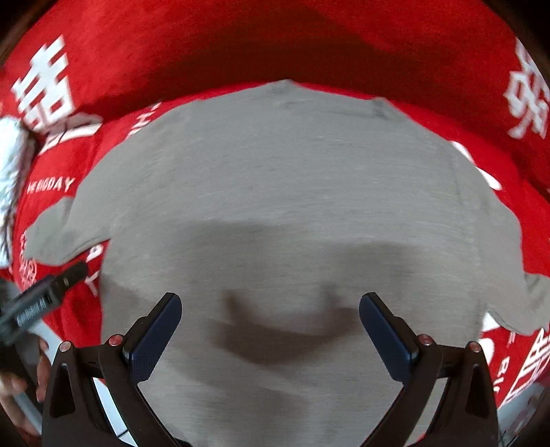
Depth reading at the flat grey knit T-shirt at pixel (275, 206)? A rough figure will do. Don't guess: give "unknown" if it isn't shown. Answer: It's 17cm away.
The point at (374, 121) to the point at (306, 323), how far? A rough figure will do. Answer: Looks like 22cm.
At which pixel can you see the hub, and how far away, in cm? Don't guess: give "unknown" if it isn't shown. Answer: unknown
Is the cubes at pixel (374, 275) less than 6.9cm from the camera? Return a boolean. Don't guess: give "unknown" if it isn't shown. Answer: unknown
